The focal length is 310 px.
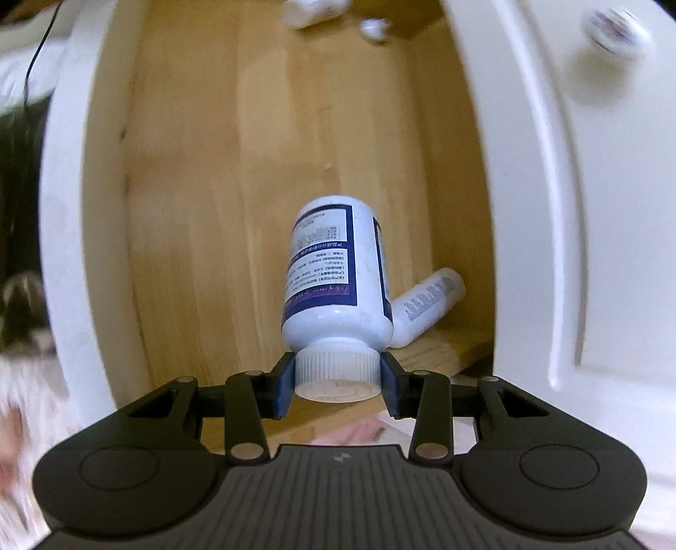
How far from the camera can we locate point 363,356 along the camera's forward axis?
0.119m

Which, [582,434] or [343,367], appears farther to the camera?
[343,367]

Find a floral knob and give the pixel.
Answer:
[614, 31]

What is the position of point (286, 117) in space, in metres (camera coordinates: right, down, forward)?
(-0.042, -0.134, 0.219)

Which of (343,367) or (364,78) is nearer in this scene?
(343,367)

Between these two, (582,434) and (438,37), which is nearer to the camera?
(582,434)

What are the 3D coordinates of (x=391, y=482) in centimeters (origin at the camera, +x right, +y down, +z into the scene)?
(0.9, 3.4, 4.7)

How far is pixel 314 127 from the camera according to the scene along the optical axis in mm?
230

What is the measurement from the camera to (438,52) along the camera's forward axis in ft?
0.711

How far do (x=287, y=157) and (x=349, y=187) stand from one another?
0.057 metres

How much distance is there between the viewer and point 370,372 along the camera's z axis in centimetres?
11.7

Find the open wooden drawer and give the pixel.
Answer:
[203, 178]

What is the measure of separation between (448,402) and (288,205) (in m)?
0.190

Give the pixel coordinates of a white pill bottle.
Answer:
[338, 270]

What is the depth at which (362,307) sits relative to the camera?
0.126 meters

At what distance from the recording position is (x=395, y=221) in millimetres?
272

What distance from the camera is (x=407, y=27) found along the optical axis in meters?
0.223

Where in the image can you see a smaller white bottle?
[427,305]

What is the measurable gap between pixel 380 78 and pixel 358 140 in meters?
0.077

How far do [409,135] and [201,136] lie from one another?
0.184 meters

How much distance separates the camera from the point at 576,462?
4.2 cm
